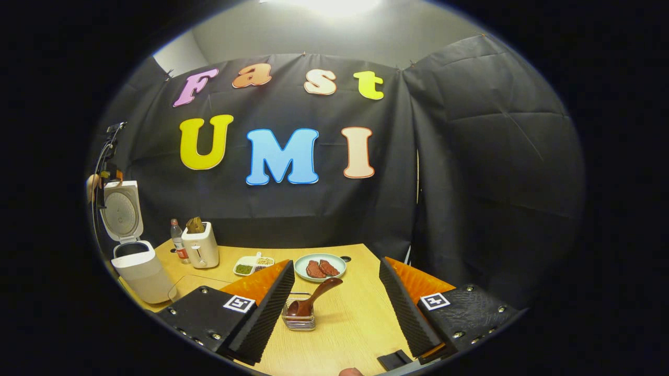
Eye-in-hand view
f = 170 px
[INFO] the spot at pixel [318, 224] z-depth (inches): 32.8
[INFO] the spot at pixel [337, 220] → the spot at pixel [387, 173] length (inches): 15.6
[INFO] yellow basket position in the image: not in frame
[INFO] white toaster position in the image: [200, 245]
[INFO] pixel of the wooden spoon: [314, 295]
